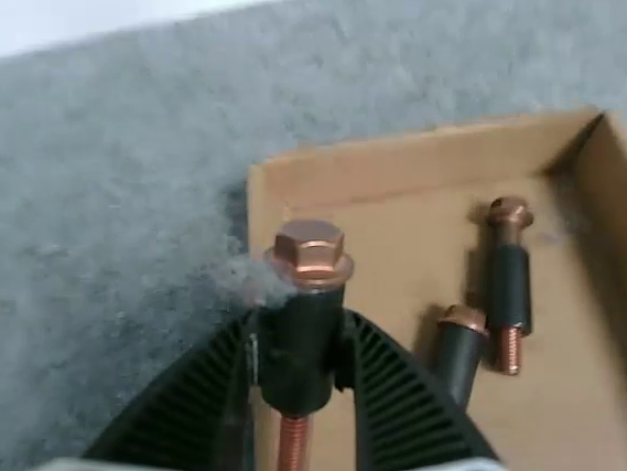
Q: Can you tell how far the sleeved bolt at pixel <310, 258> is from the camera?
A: Close to 11.3 centimetres.
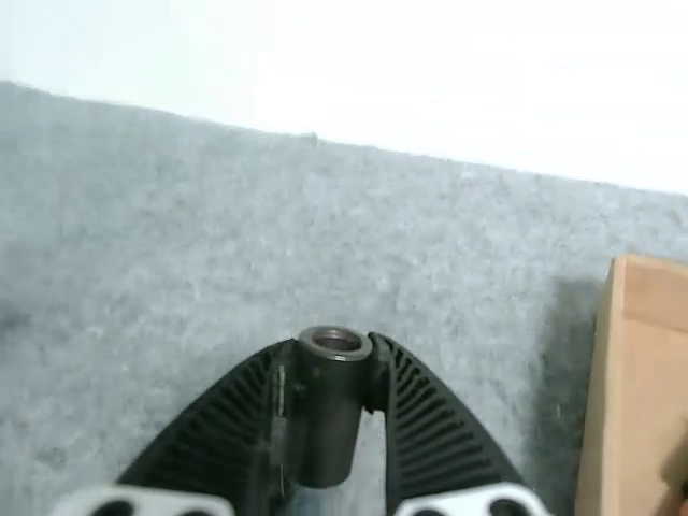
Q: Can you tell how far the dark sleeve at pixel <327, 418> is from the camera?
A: Close to 11.5 centimetres.
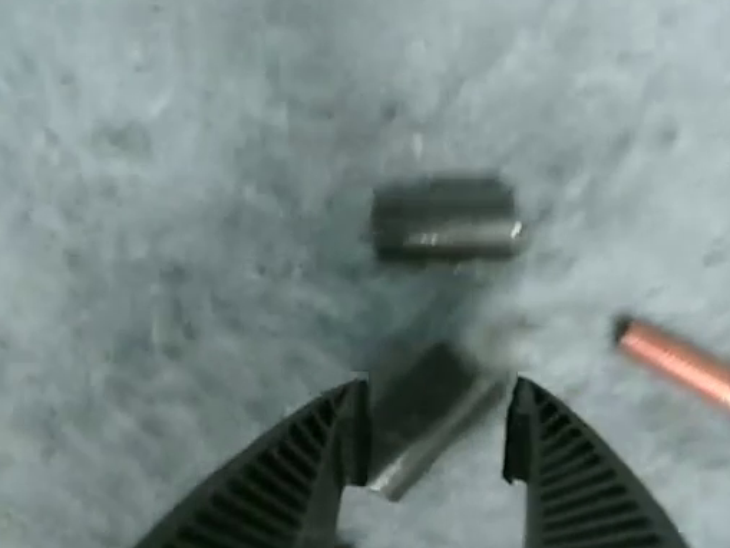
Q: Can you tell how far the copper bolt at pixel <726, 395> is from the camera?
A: Close to 14.0 centimetres.
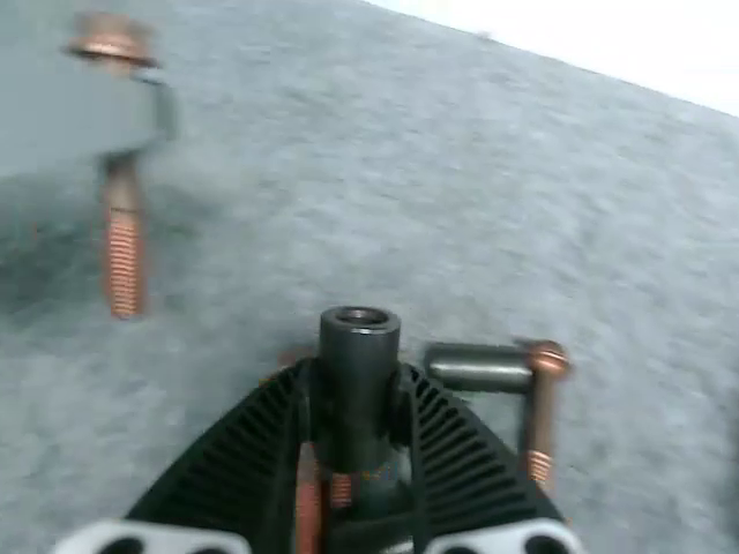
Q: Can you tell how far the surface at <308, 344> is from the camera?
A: Close to 20.5 centimetres.
